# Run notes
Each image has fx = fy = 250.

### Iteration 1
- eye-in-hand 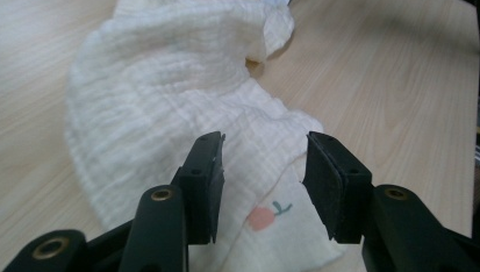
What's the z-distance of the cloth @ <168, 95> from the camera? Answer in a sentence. I'd estimate 157 mm.

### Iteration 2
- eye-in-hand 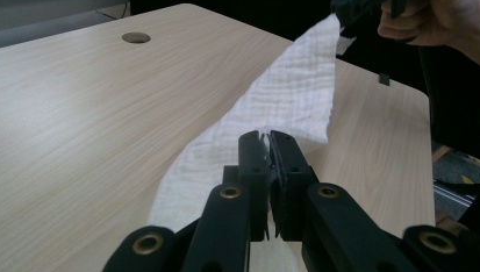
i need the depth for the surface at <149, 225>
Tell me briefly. About 212 mm.
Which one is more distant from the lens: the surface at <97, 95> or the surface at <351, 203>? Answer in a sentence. It would be the surface at <97, 95>.
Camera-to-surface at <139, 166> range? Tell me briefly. Approximately 257 mm.

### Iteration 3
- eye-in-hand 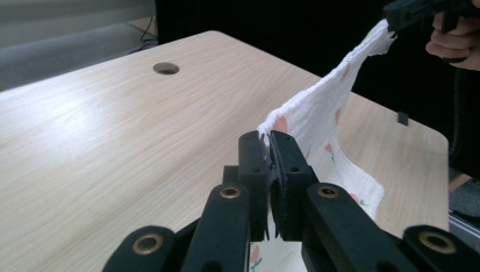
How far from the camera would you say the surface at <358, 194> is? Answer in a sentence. It's 332 mm away.
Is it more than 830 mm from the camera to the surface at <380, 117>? no
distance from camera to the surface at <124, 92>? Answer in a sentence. That's 412 mm.

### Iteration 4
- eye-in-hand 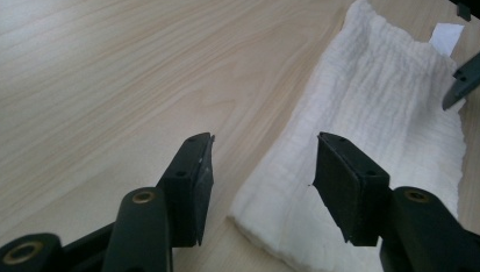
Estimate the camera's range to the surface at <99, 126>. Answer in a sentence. That's 142 mm.
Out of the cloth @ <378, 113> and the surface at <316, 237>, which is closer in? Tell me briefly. Closer: the surface at <316, 237>
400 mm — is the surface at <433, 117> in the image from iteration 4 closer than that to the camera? yes
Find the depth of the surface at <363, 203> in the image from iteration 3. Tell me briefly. Looks like 325 mm.

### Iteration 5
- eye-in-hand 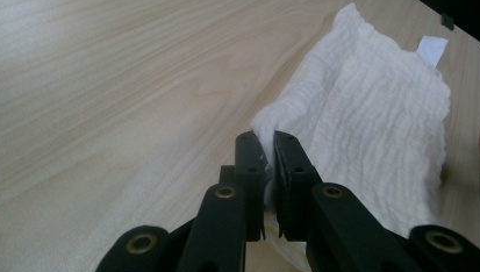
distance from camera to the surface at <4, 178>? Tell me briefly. Maybe 109 mm.
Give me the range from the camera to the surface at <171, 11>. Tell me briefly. 201 mm, roughly.
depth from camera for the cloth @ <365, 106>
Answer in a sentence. That's 210 mm.
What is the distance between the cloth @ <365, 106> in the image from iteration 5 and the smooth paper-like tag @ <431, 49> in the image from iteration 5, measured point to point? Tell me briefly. Roughly 208 mm.
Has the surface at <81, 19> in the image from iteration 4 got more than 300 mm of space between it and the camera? no
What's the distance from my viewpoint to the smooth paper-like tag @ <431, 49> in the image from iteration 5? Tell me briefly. Around 328 mm.
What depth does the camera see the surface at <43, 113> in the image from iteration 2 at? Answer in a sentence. It's 289 mm away.
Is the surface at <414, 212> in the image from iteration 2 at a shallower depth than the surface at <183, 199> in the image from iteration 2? no
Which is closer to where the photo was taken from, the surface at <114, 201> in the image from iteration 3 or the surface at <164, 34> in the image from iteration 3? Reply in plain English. The surface at <114, 201> in the image from iteration 3, by the look of it.
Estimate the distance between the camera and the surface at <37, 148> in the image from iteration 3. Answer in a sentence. The surface at <37, 148> in the image from iteration 3 sits about 304 mm away.
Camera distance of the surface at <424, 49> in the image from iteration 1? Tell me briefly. Close to 289 mm.
